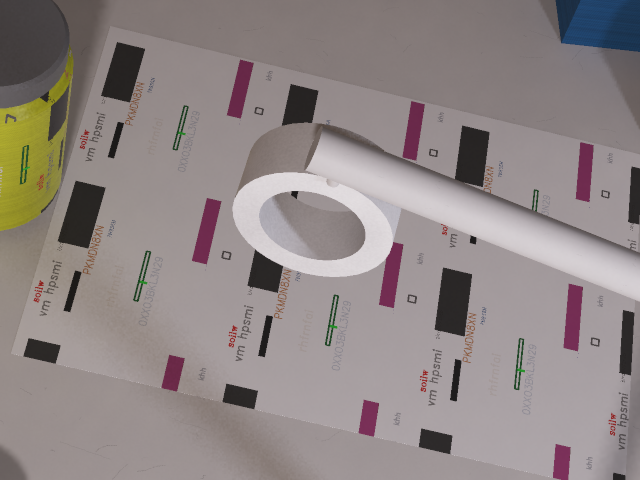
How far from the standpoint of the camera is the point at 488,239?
0.49 m

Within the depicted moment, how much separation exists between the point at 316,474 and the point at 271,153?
1.093ft

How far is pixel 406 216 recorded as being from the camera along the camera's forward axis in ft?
2.96

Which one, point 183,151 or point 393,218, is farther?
point 183,151

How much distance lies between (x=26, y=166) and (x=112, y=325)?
8.6cm

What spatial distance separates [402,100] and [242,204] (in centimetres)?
44.5

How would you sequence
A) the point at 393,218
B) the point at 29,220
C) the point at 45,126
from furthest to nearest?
the point at 29,220 > the point at 45,126 > the point at 393,218

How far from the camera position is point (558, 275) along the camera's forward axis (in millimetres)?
898

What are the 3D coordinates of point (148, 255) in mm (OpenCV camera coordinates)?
(-84, 8, 858)

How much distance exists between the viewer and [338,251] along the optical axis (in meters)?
0.52

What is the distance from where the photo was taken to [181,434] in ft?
2.65

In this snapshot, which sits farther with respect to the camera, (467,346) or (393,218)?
(467,346)

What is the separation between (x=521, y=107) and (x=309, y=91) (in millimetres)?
118

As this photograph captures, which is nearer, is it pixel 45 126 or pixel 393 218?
pixel 393 218

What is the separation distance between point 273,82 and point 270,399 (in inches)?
7.63

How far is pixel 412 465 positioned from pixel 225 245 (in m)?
0.15

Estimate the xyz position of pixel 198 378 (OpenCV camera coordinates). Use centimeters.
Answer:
(-5.7, 6.5, 82.4)

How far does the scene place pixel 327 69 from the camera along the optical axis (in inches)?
37.32

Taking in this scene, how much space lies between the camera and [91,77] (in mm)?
914

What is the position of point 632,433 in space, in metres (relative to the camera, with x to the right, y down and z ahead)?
(0.152, 0.094, 0.852)

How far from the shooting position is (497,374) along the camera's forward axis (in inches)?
33.73

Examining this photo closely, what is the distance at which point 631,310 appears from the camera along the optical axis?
2.933ft

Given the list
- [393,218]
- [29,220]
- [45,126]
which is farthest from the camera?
[29,220]
